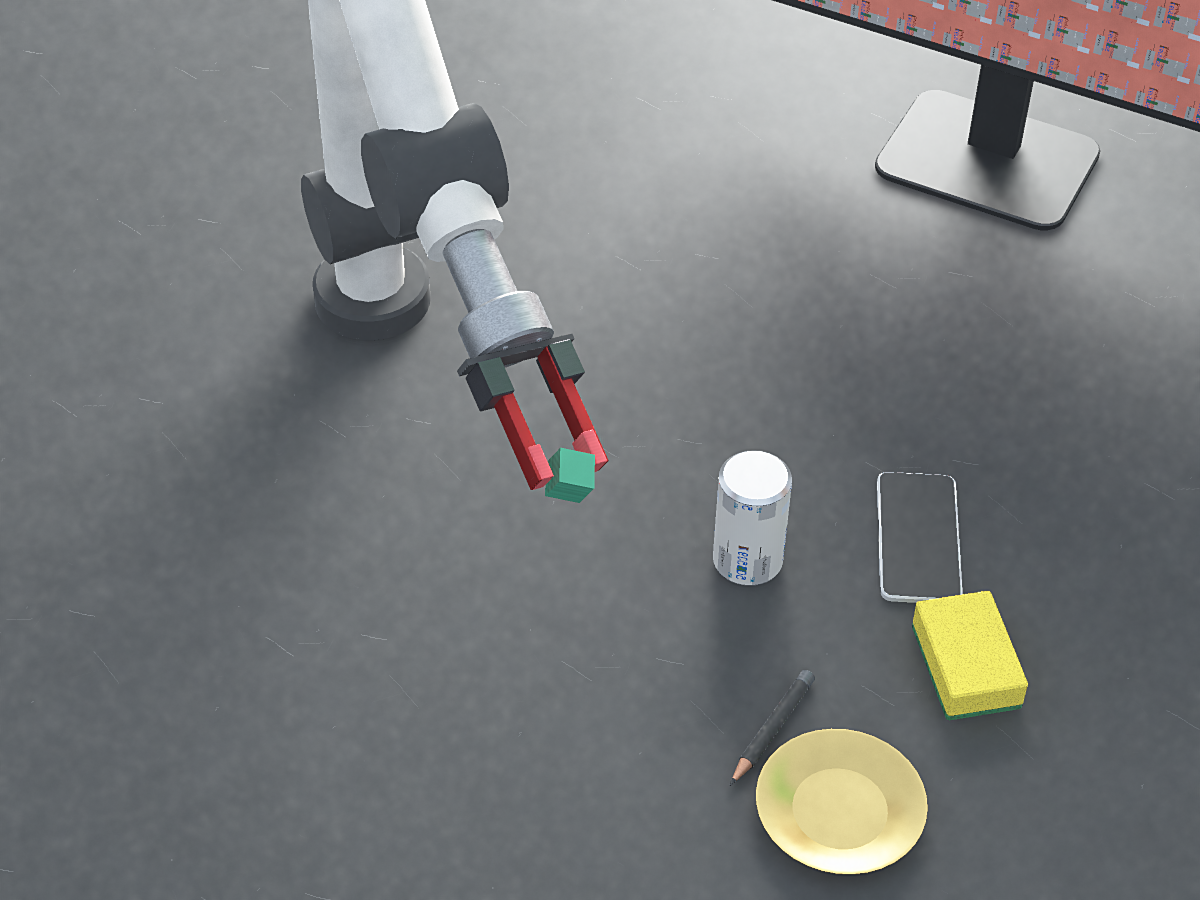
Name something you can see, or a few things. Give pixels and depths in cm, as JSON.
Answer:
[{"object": "sponge", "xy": [969, 655], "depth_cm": 191.8}, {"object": "cube", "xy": [571, 475], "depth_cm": 176.9}]

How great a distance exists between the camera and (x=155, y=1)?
102.99 inches

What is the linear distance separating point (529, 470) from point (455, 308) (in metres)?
0.527

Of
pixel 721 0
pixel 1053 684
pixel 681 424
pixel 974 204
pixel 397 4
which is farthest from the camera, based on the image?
pixel 721 0

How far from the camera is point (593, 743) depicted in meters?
1.895

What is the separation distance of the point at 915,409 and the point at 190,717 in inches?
30.61

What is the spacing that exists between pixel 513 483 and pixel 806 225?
48.7cm

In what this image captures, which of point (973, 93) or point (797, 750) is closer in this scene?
point (797, 750)

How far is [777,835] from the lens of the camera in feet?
5.953

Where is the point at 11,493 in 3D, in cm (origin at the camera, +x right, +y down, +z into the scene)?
(-56.8, 4.2, 208.4)

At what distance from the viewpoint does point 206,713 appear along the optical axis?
1913mm

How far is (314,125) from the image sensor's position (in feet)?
8.074

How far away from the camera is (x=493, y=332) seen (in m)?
1.783

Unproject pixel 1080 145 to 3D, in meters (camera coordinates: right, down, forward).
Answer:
(0.541, -0.343, 2.433)

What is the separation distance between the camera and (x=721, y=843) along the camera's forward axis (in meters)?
1.828

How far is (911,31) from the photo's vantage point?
7.715 feet

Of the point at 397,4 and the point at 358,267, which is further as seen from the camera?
the point at 358,267

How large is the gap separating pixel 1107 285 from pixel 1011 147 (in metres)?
0.213
